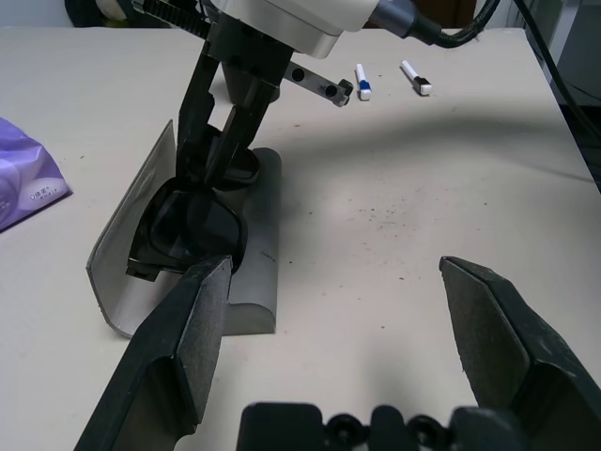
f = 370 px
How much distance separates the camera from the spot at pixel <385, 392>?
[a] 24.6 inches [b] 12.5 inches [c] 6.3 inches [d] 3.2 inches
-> [c]
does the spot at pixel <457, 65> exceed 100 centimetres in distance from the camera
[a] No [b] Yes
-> [a]
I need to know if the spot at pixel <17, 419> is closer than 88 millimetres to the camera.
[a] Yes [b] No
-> [b]
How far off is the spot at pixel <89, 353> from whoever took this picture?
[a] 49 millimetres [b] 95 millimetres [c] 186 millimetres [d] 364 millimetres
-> [c]
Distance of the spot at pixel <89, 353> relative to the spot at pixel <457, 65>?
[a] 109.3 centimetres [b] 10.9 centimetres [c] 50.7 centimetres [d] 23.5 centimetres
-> [c]
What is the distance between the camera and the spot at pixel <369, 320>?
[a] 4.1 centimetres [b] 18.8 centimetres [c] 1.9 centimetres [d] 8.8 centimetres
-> [b]
